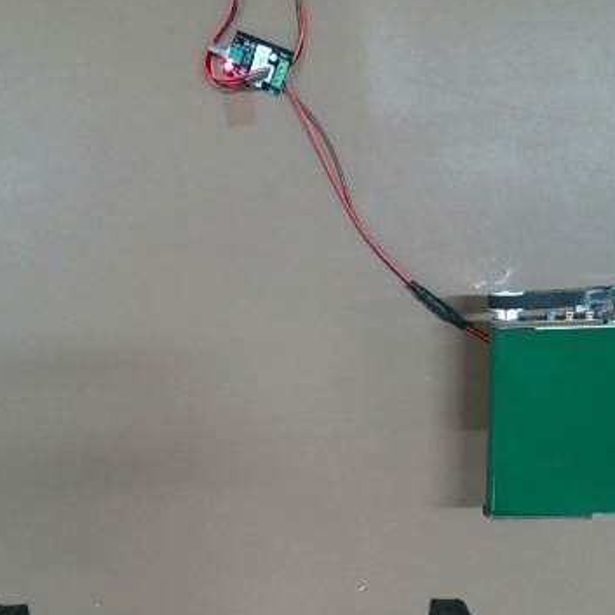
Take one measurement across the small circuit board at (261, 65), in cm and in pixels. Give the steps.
True span ≈ 4.8 cm
Endpoints: (229, 52), (286, 75)
Apparent span = √((286 - 229)² + (75 - 52)²) = 61 px
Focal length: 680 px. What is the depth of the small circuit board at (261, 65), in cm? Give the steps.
Distance = focal length · true span / apparent span = 680 · 4.8 / 61 = 53.5 cm
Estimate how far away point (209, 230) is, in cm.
56.6
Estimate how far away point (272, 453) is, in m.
0.60
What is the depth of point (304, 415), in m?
0.59
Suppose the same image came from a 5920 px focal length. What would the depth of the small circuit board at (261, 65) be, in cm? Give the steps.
Distance = focal length · true span / apparent span = 5920 · 4.8 / 61 = 465.8 cm
